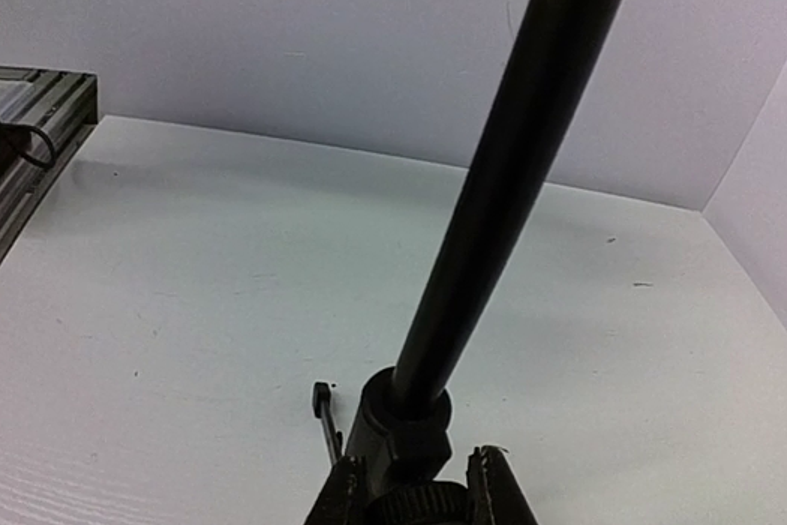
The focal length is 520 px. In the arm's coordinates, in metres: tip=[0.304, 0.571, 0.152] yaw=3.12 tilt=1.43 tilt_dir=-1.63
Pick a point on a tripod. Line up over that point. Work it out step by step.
Tripod: pixel (381, 510)
Going straight down, the gripper lands at: (416, 478)
Error right in the image ≈ -0.007 m
Error up in the image ≈ -0.008 m
Image right, in the arm's axes = (cos(yaw), sin(yaw)) = (cos(3.12), sin(3.12)) = (-1.000, 0.022)
Image up, in the arm's axes = (-sin(yaw), cos(yaw)) = (-0.022, -1.000)
Move = error right * image right + error up * image up = -0.007 * (-1.000, 0.022) + (-0.008) * (-0.022, -1.000) = (0.007, 0.008) m
Target = tip + move = (0.304, 0.571) + (0.007, 0.008) = (0.311, 0.579) m
Distance to move = sqrt(0.007^2 + 0.008^2) = 0.011 m
Lined up to begin with (within 0.02 m)? 0.011 < 0.02, so yes
